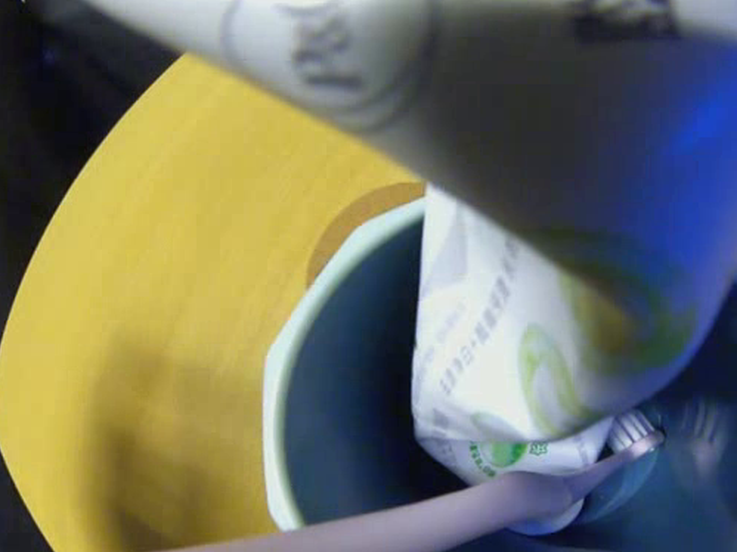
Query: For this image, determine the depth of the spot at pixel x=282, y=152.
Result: around 30.6 cm
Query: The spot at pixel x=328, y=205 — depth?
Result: around 25.9 cm
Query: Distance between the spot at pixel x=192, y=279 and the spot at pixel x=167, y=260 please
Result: around 4.4 cm
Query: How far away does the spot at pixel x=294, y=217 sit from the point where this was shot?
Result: around 26.8 cm
